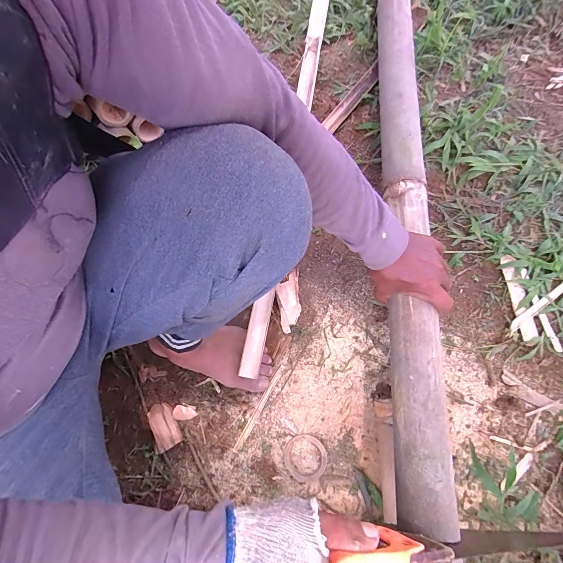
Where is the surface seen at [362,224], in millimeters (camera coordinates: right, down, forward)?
(96, -67, 381)

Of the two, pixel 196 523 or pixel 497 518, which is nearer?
pixel 196 523

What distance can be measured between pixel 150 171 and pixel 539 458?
70.5 centimetres

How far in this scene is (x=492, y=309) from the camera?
0.59 meters

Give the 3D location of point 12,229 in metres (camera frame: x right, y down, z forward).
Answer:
(-0.155, -0.030, 0.186)

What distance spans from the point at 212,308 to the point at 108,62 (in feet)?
0.64

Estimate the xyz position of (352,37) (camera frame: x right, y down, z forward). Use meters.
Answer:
(0.166, -0.574, 0.757)

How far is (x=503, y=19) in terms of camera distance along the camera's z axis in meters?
0.74

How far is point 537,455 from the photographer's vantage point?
0.53 m

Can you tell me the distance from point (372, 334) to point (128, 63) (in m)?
0.52

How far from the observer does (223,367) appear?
526mm

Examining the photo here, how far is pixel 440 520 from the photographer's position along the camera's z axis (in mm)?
355

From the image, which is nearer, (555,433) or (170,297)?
(170,297)

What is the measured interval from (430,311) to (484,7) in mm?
803

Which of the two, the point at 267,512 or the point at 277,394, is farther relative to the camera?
the point at 277,394

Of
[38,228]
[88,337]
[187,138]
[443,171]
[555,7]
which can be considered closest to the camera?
[38,228]

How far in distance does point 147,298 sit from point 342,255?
1.393 ft

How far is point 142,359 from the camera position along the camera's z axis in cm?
57.5

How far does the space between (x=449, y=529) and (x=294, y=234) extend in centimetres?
36.9

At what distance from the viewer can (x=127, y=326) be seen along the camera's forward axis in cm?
32.4

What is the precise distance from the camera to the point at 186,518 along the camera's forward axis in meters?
0.27

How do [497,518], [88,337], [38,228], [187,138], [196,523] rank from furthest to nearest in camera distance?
[497,518] → [88,337] → [196,523] → [187,138] → [38,228]

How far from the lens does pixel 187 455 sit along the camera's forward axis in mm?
541
